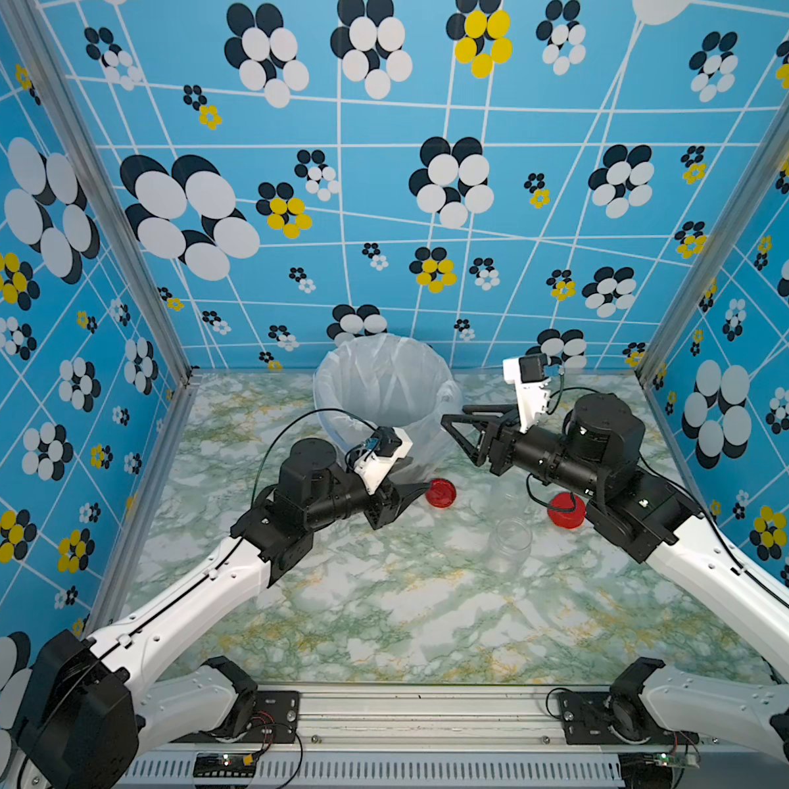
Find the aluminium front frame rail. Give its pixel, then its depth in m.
(346, 738), 0.741 m
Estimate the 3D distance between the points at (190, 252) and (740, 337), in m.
1.123
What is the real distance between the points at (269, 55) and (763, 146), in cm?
84.8
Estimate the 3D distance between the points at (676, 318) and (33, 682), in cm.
126.7
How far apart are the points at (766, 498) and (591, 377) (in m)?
0.454
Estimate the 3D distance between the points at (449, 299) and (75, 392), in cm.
77.8
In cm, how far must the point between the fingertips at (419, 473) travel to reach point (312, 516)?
18.7
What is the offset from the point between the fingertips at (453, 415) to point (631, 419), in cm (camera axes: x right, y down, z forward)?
15.9, 0.3, -16.5
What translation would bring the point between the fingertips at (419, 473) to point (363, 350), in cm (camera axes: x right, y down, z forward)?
-9.3, -20.9, 18.0
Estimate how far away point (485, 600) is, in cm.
87.1
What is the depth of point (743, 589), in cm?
44.2
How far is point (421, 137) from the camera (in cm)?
85.1
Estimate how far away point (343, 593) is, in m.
0.882
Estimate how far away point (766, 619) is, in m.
0.426
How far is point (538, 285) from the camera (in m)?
1.074
